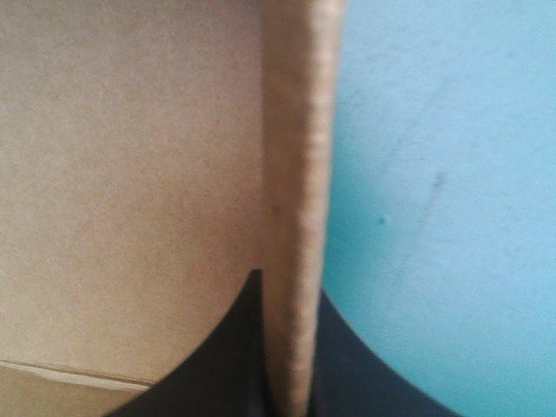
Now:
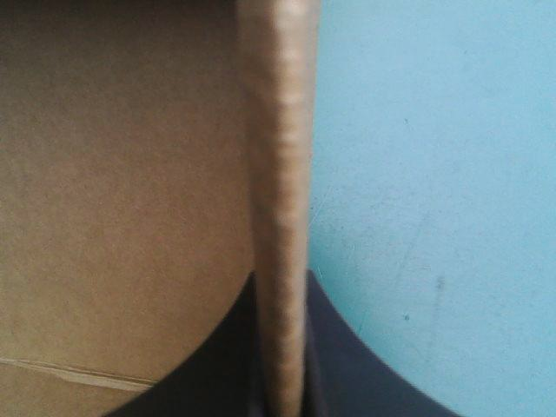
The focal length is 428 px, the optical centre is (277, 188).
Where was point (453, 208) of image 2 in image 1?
[486, 74]
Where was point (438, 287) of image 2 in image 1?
[435, 186]
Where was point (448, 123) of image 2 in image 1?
out of view
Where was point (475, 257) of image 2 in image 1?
[499, 151]
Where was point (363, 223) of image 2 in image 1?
[349, 85]
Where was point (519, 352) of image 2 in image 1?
[522, 281]
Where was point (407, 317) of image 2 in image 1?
[382, 221]
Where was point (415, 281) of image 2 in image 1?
[406, 176]
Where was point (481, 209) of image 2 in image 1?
[528, 82]
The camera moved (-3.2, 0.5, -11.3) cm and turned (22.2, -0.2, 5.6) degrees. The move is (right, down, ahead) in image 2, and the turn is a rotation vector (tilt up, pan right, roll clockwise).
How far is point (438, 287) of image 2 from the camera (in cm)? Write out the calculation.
In image 1: (435, 186)
Lens distortion: small
Corrected for the turn = (435, 186) rotated by (-22.2, 0.2, -5.6) degrees = (455, 343)
Parallax in y = 343 - 287 = 56 px
Pixels from centre = 343 - 188 = 155 px
Depth = (focal length * move down - pixels from centre * move ahead) / parallax = (428 * 0.5 - 155 * (-11.3)) / 56 = (214 - (-1751.5)) / 56 = 1965.5 / 56 = 35.1 cm
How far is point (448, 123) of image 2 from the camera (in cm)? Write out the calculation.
In image 1: out of view, so can't triangulate
Depth by eye ~ 38.3 cm
